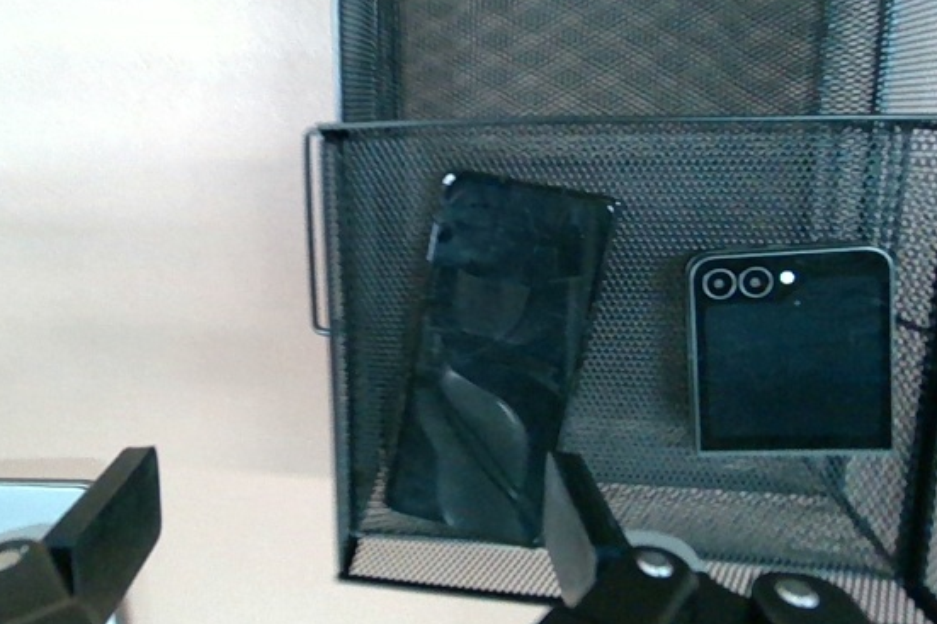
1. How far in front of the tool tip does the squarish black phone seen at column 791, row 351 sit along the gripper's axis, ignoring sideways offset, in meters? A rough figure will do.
0.09 m
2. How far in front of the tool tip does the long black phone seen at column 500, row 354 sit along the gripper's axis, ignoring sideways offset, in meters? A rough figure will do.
0.11 m
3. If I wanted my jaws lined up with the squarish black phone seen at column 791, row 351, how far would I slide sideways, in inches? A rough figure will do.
right 6 in
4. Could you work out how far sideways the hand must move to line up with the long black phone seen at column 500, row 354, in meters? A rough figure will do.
right 0.05 m
